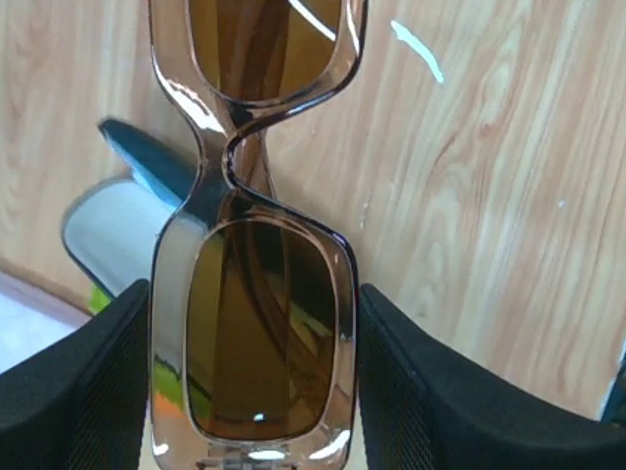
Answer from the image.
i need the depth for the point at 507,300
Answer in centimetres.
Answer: Roughly 27.9 centimetres
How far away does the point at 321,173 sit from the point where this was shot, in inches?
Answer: Roughly 12.1 inches
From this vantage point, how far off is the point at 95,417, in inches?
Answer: Roughly 3.3 inches
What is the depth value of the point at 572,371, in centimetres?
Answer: Roughly 27.2 centimetres
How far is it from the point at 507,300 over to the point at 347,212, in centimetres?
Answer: Roughly 8.1 centimetres
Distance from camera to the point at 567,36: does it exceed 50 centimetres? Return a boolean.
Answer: False
